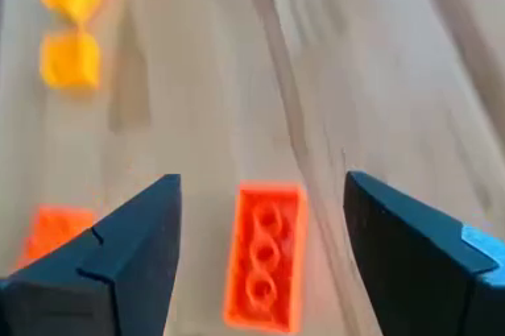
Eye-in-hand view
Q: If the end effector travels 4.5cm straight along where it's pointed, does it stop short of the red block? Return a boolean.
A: true
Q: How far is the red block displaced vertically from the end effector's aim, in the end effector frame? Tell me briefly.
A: 7.6cm down in the wrist view.
